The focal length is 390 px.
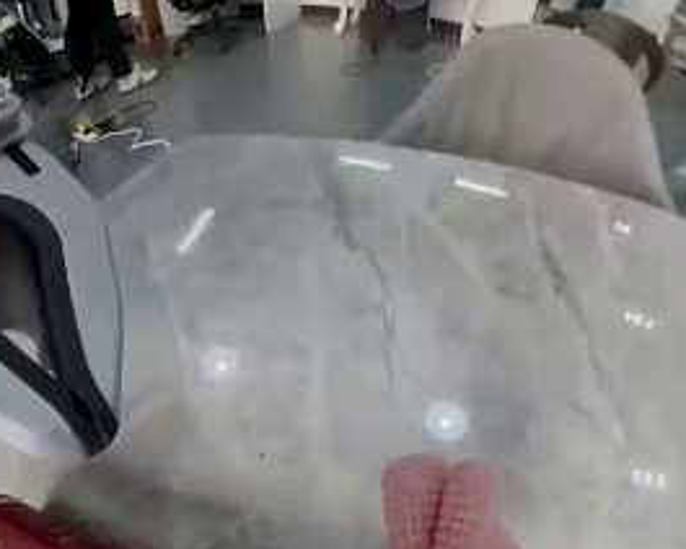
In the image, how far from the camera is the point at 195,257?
0.273 meters

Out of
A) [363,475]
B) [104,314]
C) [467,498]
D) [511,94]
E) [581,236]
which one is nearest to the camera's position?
[467,498]

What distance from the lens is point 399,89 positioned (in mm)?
2183

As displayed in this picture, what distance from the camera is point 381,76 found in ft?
7.572

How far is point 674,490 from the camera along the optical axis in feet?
0.455

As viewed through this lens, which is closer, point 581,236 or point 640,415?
point 640,415

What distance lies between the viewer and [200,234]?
28.9cm

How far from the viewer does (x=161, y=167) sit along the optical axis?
1.167 ft

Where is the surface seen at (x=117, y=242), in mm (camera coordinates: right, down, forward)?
(-170, -29, 293)

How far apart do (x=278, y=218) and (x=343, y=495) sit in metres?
0.198

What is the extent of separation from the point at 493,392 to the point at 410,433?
5.2 cm

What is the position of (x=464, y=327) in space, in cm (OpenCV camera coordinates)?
(7.1, 3.0, 22.0)

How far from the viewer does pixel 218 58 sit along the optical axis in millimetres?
2645

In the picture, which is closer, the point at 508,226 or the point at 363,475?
the point at 363,475

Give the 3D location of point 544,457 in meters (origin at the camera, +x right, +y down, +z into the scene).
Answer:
(0.100, 0.090, 0.163)

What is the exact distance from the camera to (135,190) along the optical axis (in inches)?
13.20

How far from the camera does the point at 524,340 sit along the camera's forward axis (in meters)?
0.211

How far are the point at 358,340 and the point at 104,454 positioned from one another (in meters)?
0.152

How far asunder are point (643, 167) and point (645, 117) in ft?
0.230

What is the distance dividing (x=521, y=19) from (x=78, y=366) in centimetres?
348.1

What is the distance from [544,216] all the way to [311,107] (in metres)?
1.961

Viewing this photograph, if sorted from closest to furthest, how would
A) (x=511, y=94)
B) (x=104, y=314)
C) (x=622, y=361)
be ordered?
(x=104, y=314) → (x=622, y=361) → (x=511, y=94)
